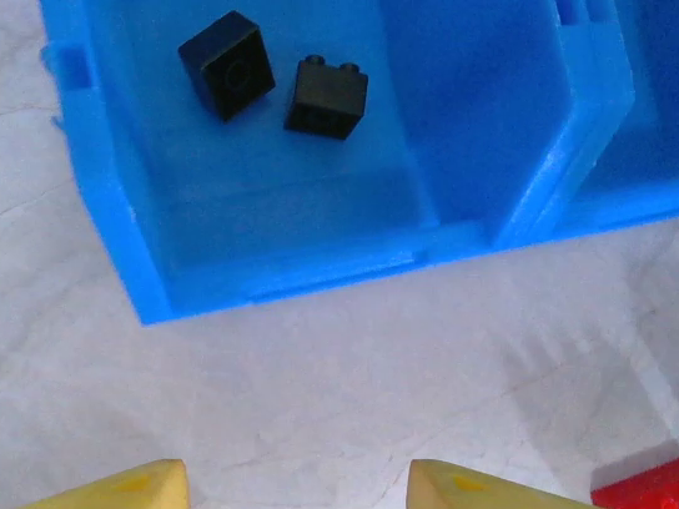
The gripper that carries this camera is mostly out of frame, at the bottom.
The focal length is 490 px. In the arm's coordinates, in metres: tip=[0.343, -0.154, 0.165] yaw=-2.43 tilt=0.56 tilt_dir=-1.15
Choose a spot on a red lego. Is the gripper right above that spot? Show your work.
Red lego: at (663, 495)
Spot straight below the gripper: (241, 399)
Gap right in the picture ≈ 0.212 m
Gap up in the picture ≈ -0.053 m
Picture right, in the arm's axes = (cos(yaw), sin(yaw)) = (cos(-2.43), sin(-2.43)) = (-0.757, -0.653)
Picture up, in the arm's axes = (-sin(yaw), cos(yaw)) = (0.653, -0.757)
Move = gap right × picture right + gap up × picture up = 0.212 × (-0.757, -0.653) + (-0.053) × (0.653, -0.757) = (-0.195, -0.098) m
Target = tip + move = (0.343, -0.154) + (-0.195, -0.098) = (0.148, -0.252) m
Distance to move = √((-0.195)² + (-0.098)²) = 0.218 m
Lined up (within 0.02 m)? 0.218 ≥ 0.02, so no
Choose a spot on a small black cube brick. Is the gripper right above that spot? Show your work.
Small black cube brick: at (227, 63)
Spot straight below the gripper: (241, 399)
Gap right in the picture ≈ -0.009 m
Gap up in the picture ≈ 0.145 m
Picture right, in the arm's axes = (cos(yaw), sin(yaw)) = (cos(-2.43), sin(-2.43)) = (-0.757, -0.653)
Picture up, in the arm's axes = (-sin(yaw), cos(yaw)) = (0.653, -0.757)
Move = gap right × picture right + gap up × picture up = -0.009 × (-0.757, -0.653) + 0.145 × (0.653, -0.757) = (0.101, -0.104) m
Target = tip + move = (0.343, -0.154) + (0.101, -0.104) = (0.444, -0.258) m
Distance to move = √(0.101² + (-0.104)²) = 0.145 m
Lined up (within 0.02 m)? 0.145 ≥ 0.02, so no
